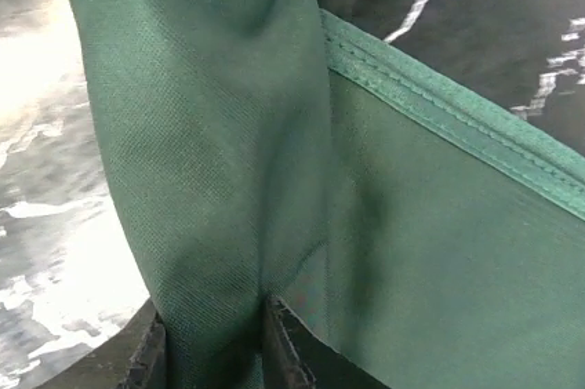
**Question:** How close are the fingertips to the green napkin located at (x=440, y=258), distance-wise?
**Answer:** 6.4 cm away.

